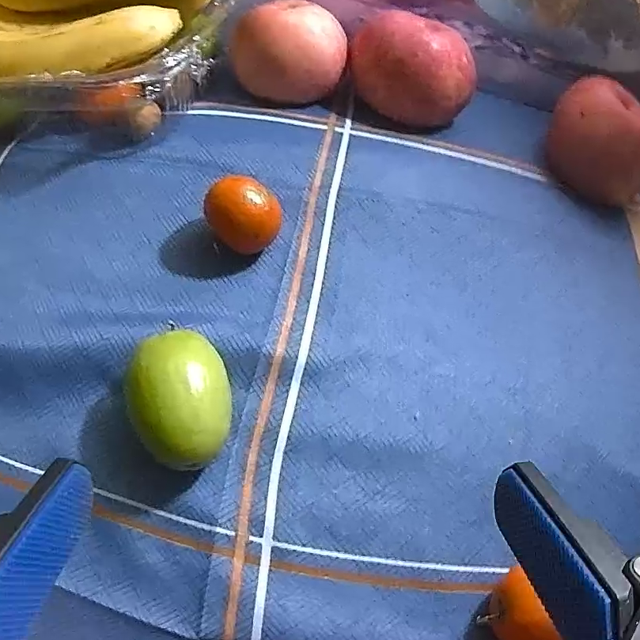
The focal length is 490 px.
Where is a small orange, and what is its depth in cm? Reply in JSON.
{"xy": [243, 214], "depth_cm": 20.5}
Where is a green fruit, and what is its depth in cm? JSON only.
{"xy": [177, 389], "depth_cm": 15.9}
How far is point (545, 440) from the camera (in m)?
0.187
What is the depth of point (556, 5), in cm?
24.4
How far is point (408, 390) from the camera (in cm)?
19.7
